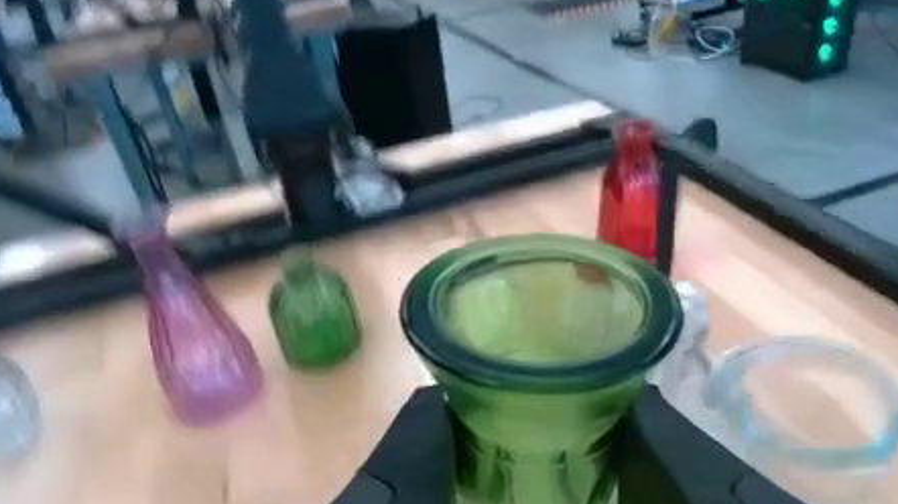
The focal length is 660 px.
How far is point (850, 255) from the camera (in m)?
0.516
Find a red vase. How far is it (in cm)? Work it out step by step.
Pixel: (630, 181)
Endpoints: (601, 190), (658, 192)
Span in pixels = √((658 - 601)² + (192 - 190)²) = 57 px
Actual span ≈ 4.9 cm
Depth = focal length × actual span / span in pixels = 660 × 4.9 / 57 = 56.7 cm
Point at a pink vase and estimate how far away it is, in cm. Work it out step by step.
Pixel: (206, 358)
Endpoints: (138, 230), (230, 413)
Span in pixels = √((230 - 138)² + (413 - 230)²) = 205 px
Actual span ≈ 14.1 cm
Depth = focal length × actual span / span in pixels = 660 × 14.1 / 205 = 45.4 cm
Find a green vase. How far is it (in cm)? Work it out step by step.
Pixel: (313, 309)
Endpoints: (292, 252), (330, 366)
Span in pixels = √((330 - 292)² + (366 - 252)²) = 120 px
Actual span ≈ 9.0 cm
Depth = focal length × actual span / span in pixels = 660 × 9.0 / 120 = 49.5 cm
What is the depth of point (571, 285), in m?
0.091
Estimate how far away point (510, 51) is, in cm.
420.6
